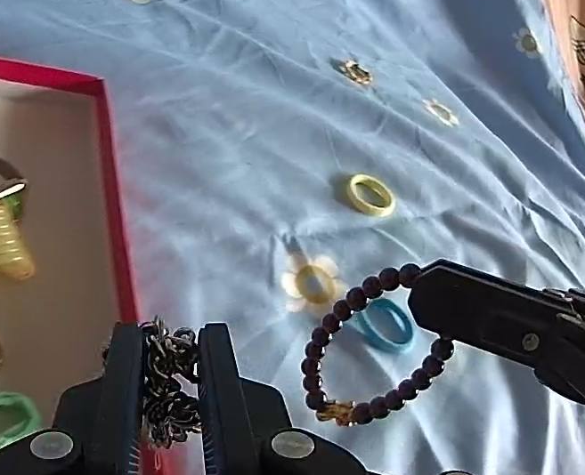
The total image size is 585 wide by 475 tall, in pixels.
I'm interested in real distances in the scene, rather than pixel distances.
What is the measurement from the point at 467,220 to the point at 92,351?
317 millimetres

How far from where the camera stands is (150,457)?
18.9cm

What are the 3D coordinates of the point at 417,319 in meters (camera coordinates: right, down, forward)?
(0.038, 0.025, 0.163)

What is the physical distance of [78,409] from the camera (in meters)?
0.087

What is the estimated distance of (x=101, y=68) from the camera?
0.338 m

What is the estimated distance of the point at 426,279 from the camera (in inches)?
6.38

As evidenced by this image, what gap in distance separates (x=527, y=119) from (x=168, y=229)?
1.949 ft

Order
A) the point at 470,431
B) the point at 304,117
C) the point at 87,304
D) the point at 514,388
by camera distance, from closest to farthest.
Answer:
the point at 87,304
the point at 470,431
the point at 514,388
the point at 304,117

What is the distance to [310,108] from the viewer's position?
0.423 m

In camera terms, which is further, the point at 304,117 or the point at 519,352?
the point at 304,117

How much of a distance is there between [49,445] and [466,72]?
0.728m

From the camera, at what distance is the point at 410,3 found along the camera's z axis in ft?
2.198

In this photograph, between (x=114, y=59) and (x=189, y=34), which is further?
(x=189, y=34)

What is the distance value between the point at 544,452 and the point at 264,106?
0.302m

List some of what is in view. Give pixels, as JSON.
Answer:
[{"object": "beaded bracelet", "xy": [371, 354]}, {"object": "silver chain", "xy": [166, 399]}]

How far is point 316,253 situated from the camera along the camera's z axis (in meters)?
0.335

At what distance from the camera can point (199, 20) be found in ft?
1.437

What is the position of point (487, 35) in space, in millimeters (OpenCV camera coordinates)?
(290, -276, 713)
